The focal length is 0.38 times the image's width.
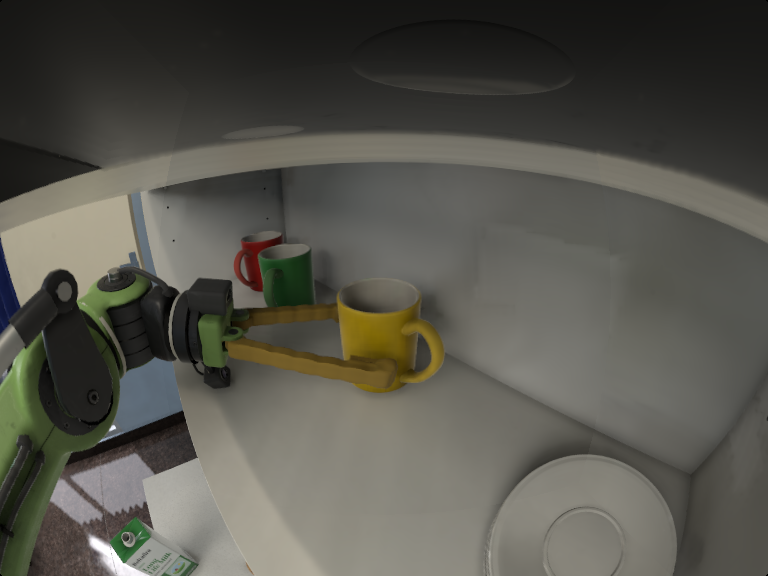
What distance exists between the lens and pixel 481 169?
238 millimetres

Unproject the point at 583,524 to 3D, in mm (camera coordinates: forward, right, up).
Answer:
(115, 137, -162)

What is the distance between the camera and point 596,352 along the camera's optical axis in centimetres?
19.9

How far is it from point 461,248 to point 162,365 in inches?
79.19

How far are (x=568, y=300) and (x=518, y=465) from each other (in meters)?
0.146

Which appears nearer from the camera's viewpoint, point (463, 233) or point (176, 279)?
point (463, 233)

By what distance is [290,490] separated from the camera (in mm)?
175

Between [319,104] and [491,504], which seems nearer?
[319,104]

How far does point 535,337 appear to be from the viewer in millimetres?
244

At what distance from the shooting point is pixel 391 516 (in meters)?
0.160

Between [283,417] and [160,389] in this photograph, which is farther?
[160,389]

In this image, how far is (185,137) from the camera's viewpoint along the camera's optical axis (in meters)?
0.090

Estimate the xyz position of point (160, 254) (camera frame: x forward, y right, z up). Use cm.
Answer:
(42.4, -41.8, 6.3)

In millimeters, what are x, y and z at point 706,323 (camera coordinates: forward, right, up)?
(116, 241, -27)

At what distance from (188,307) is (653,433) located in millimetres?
435

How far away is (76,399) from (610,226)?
0.388m

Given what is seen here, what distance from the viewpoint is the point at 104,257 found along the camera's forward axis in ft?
1.173

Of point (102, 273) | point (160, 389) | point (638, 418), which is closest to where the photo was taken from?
point (638, 418)

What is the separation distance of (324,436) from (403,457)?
71 millimetres

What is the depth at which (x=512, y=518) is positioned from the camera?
12.7 cm

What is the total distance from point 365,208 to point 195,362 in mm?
279

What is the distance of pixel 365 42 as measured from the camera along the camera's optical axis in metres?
0.032

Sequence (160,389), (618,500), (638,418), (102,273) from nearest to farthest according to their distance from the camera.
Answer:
(618,500)
(638,418)
(102,273)
(160,389)
